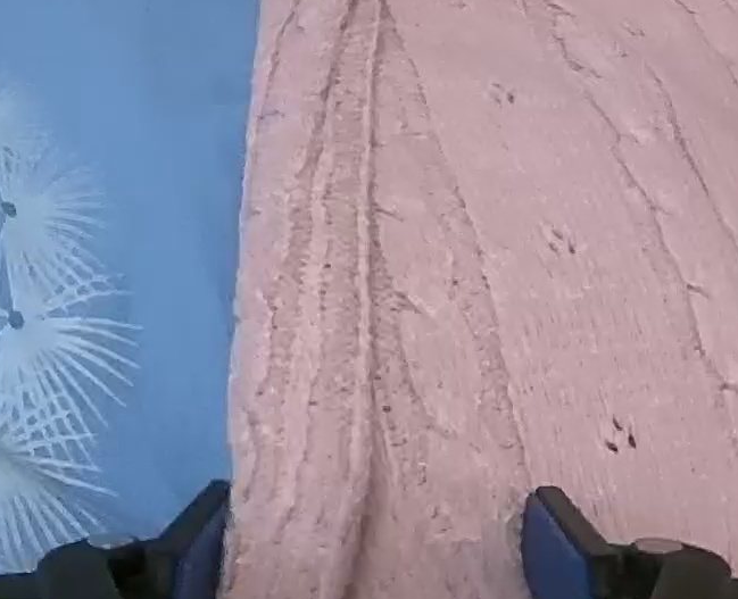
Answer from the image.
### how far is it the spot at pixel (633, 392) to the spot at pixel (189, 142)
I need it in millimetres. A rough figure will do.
123

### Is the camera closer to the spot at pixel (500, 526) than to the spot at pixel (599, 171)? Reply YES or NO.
YES

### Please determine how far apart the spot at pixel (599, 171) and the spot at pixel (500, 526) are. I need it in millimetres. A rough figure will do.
102

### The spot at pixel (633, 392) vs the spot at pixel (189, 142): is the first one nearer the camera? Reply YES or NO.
YES

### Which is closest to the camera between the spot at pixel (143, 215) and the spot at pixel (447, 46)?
spot at pixel (143, 215)

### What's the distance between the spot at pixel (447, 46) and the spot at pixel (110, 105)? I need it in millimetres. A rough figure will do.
95

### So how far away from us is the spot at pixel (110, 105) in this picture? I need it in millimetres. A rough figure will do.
217

